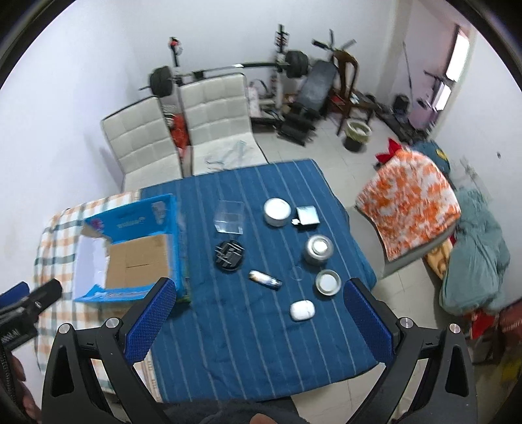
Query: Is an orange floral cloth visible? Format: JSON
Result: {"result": true}
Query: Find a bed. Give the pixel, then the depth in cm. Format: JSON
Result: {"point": null, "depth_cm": null}
